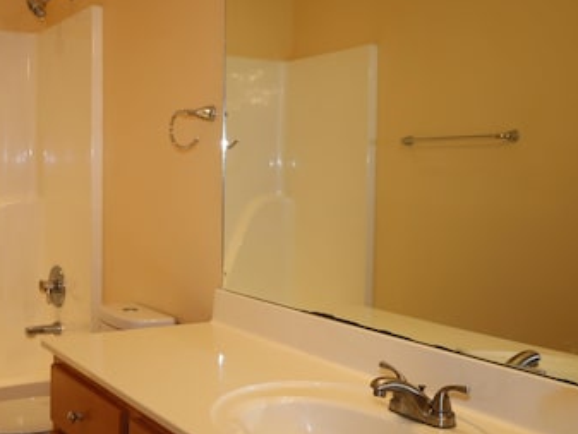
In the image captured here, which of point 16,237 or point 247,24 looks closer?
point 247,24

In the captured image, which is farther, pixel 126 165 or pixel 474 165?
pixel 126 165

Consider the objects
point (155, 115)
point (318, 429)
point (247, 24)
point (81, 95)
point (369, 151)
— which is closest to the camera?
point (318, 429)

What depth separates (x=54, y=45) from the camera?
3038 millimetres

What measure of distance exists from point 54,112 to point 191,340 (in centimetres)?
175

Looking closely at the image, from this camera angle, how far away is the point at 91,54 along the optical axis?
2.67m

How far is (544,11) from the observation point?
4.13 feet

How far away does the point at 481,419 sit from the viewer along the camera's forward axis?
1.21 metres

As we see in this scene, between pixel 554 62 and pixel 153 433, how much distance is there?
0.98m

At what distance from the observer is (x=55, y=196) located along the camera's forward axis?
307 centimetres

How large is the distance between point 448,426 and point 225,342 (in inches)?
27.8

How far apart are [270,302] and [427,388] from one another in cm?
57

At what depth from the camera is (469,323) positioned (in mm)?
1367

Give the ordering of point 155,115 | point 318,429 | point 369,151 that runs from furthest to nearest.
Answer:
point 155,115 > point 369,151 > point 318,429

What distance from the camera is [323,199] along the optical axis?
1758 millimetres

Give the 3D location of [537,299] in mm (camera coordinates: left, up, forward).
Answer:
(-442, -147, 1268)

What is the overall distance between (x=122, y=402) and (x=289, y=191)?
0.76m

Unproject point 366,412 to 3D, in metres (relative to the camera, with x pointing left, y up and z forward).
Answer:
(-0.14, -0.36, 1.28)

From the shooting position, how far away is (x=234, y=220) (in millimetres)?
1966

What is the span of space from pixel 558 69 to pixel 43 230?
2.61 metres

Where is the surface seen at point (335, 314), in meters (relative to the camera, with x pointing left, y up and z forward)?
(-0.11, -0.23, 1.61)

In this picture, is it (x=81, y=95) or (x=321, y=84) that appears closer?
(x=321, y=84)

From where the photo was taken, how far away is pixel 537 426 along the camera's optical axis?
45.4 inches
